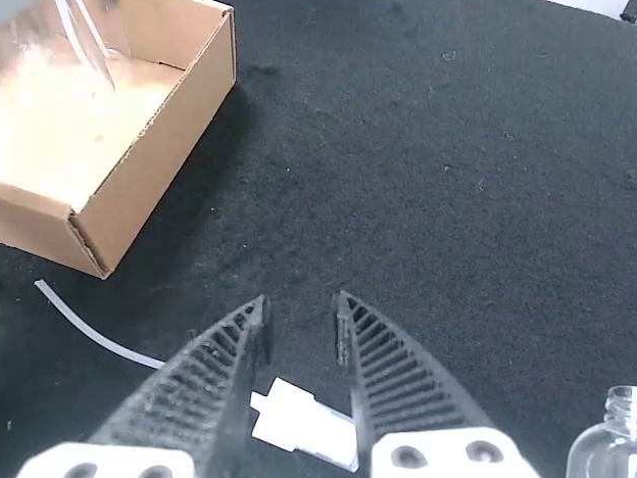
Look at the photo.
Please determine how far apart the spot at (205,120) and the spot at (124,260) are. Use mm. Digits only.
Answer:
116
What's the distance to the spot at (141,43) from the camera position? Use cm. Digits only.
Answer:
35.6
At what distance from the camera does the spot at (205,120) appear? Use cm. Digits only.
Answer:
32.7
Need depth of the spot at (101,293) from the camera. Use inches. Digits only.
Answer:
10.5
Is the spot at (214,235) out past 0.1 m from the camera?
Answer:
Yes.
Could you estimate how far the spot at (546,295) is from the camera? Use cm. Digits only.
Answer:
28.6
